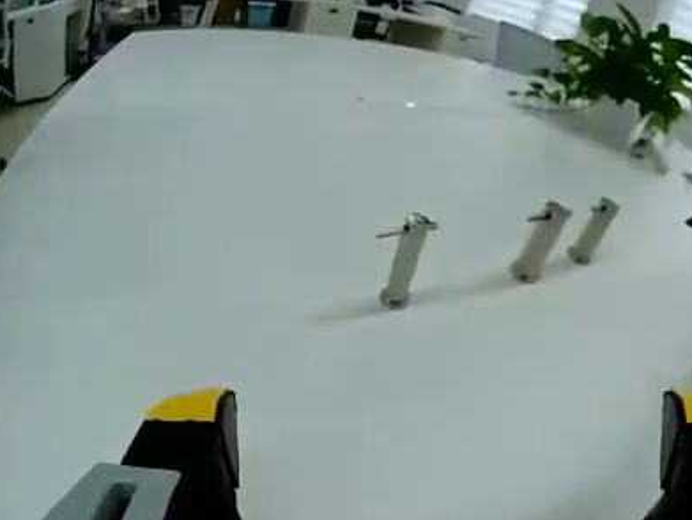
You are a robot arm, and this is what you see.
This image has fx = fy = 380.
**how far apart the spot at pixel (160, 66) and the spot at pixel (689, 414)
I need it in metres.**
0.745 metres

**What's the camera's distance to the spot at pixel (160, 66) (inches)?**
21.3 inches

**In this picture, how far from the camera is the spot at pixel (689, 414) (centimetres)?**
6.5 centimetres

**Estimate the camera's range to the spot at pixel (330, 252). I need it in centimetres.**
26.7 centimetres

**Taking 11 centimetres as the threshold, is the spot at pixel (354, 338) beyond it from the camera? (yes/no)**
yes

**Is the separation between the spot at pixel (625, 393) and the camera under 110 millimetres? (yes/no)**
no

